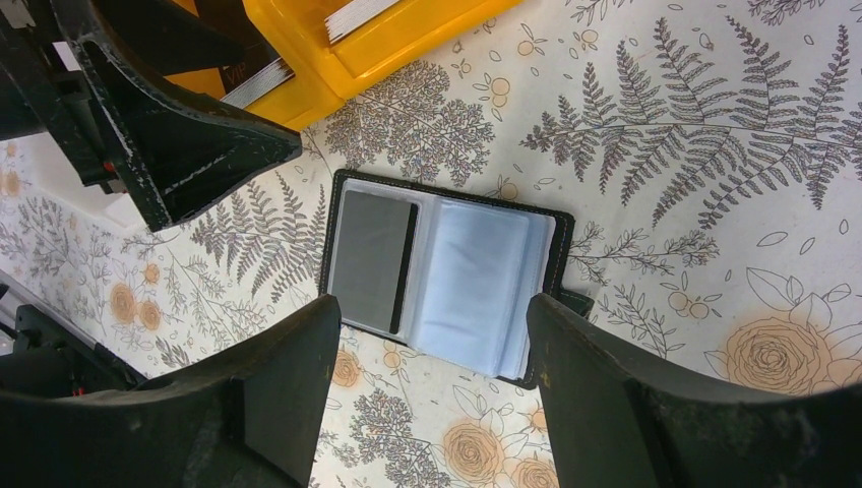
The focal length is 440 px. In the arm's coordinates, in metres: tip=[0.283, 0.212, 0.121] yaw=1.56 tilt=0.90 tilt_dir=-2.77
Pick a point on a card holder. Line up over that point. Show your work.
Card holder: pixel (441, 256)
Spot straight below the gripper: (514, 271)
Gap right in the picture ~ -0.044 m
Gap up in the picture ~ 0.007 m
Picture right, in the arm's axes = (cos(yaw), sin(yaw)) = (cos(1.56), sin(1.56)) = (0.011, 1.000)
Picture up, in the arm's axes = (-sin(yaw), cos(yaw)) = (-1.000, 0.011)
Move = gap right * picture right + gap up * picture up = -0.044 * (0.011, 1.000) + 0.007 * (-1.000, 0.011) = (-0.007, -0.044) m
New position = tip + move = (0.283, 0.212) + (-0.007, -0.044) = (0.276, 0.168) m
Distance to move = sqrt((-0.007)**2 + (-0.044)**2) = 0.045 m
Lined up to begin with (within 0.02 m)? 0.045 >= 0.02, so no
